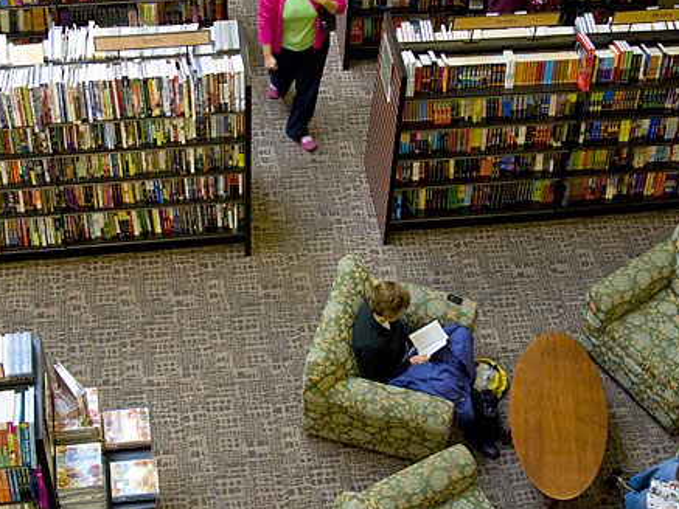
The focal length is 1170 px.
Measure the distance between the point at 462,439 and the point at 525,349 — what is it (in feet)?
2.51

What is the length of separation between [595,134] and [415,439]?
290 centimetres

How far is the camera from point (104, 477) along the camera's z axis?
661 cm

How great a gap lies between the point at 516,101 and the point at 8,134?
358 cm

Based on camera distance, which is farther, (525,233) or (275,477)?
(525,233)

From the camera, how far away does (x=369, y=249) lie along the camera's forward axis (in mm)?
8903

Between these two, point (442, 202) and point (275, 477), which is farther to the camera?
point (442, 202)

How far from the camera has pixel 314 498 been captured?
7.41 meters

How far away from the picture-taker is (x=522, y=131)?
339 inches

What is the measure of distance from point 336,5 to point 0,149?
2.70m

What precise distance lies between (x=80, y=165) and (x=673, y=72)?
14.1 feet

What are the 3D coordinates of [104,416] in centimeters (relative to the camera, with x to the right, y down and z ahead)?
(-139, 96, 692)

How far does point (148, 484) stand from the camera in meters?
6.67

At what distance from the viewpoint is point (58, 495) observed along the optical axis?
21.1 ft

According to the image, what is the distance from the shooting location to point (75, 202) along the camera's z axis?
8.41m

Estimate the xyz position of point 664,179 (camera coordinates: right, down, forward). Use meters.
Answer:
(2.55, -0.59, 9.21)

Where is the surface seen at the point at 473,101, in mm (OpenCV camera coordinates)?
(955, -1094, 8370)

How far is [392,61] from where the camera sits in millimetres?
8232

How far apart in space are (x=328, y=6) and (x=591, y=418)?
361 centimetres

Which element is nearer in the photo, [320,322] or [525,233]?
[320,322]

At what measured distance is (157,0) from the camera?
9.73 metres
